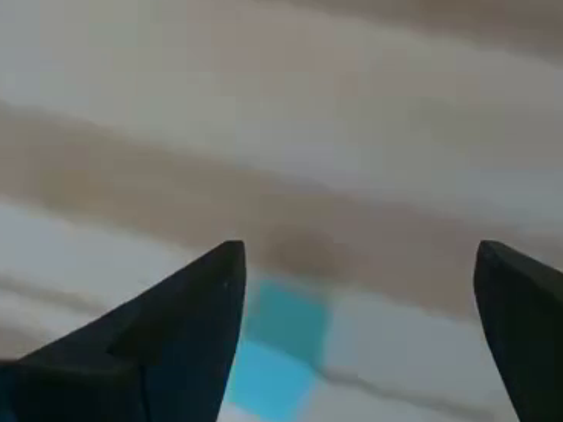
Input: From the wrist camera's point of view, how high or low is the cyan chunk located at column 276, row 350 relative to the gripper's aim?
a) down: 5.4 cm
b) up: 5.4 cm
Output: a
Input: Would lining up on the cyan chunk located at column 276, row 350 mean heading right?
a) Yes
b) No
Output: b
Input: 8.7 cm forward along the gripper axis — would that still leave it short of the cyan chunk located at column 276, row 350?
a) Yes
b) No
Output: b
